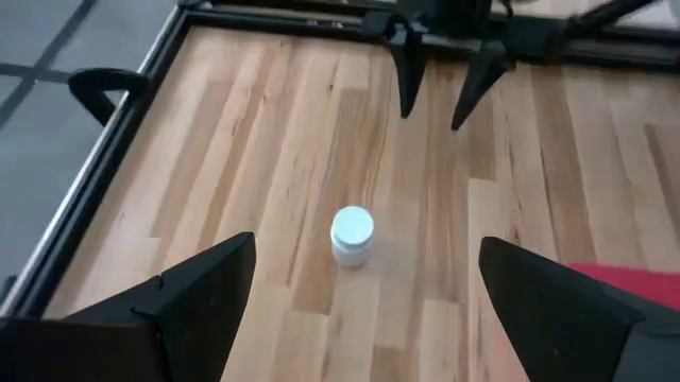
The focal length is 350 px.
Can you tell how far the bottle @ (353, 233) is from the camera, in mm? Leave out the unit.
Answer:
295
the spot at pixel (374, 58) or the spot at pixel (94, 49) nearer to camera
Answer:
spot at pixel (374, 58)
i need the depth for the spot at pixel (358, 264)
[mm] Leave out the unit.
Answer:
347
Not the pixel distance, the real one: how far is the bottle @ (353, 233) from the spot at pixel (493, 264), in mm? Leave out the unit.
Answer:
198
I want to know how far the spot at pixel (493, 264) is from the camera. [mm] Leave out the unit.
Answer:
100
